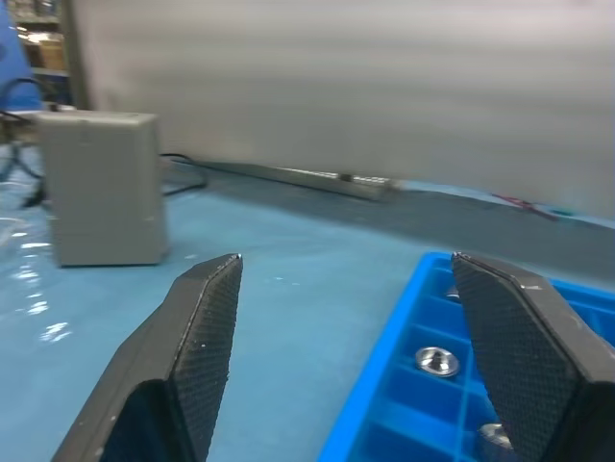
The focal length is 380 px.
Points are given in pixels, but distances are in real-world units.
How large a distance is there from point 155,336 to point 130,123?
400 mm

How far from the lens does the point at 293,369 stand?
12.22 inches

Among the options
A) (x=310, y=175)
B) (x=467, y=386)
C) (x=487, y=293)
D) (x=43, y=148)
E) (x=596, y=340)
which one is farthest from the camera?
(x=310, y=175)

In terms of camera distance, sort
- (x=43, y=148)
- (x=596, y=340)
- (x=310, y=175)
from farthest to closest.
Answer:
(x=310, y=175) → (x=43, y=148) → (x=596, y=340)

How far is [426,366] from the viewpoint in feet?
0.933

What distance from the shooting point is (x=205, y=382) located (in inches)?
2.82

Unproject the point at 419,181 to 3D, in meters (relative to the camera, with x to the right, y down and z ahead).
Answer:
(0.229, -0.111, 0.803)

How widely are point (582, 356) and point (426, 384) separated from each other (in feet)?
0.708

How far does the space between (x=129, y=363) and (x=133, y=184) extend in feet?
1.346

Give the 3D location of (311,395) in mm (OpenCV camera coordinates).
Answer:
(1, 121, 285)

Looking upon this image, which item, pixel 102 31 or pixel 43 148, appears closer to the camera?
pixel 43 148

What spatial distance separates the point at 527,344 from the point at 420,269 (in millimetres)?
310

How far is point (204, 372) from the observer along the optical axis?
0.071m

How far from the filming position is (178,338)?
6.6 centimetres

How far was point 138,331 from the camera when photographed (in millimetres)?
69

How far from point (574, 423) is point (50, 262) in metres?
0.525

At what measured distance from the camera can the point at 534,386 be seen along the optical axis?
0.223 ft

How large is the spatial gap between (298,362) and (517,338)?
0.868 ft

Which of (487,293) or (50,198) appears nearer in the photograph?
(487,293)

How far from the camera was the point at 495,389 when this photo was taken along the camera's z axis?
8.2cm

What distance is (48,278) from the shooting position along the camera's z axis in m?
0.415

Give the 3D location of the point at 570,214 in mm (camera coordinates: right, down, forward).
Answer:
(504, -39, 735)

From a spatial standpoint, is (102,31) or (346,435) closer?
(346,435)
